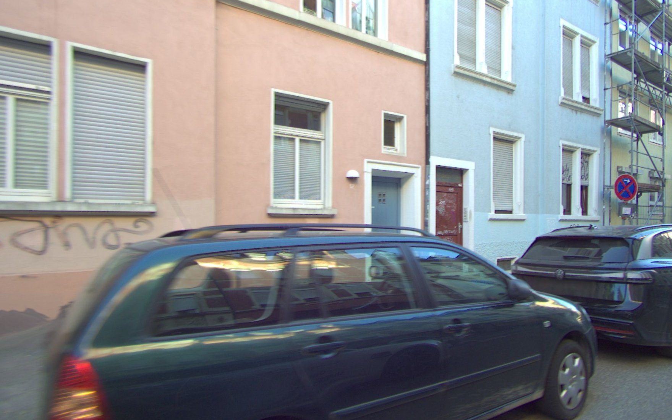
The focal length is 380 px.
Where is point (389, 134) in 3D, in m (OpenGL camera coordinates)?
(1.21, 1.61, -8.43)

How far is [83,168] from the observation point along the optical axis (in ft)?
16.3

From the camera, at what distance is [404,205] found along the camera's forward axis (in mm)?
8296

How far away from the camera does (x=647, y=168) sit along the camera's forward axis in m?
14.7

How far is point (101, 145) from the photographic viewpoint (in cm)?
508

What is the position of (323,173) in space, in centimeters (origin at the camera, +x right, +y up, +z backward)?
(-23, 65, -706)

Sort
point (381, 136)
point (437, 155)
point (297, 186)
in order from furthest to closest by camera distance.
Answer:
point (381, 136), point (437, 155), point (297, 186)

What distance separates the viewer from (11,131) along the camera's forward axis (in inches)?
183

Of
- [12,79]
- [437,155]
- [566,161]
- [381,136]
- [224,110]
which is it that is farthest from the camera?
[566,161]

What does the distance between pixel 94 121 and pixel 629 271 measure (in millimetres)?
6754

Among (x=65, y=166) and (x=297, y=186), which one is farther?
(x=297, y=186)

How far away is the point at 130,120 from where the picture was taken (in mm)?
5313

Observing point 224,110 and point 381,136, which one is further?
point 381,136

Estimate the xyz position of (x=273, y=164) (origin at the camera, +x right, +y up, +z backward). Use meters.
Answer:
(-1.11, 0.78, -6.73)

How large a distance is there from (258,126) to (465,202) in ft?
17.6

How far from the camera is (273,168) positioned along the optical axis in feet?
22.1

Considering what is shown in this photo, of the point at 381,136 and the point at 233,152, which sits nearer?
the point at 233,152

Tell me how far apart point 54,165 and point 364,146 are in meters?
4.91

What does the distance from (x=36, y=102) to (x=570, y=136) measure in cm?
1276

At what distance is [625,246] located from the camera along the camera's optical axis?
425cm

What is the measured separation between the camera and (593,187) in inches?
479

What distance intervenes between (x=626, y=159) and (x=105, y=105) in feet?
44.3

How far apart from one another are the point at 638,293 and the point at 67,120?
7.06 m
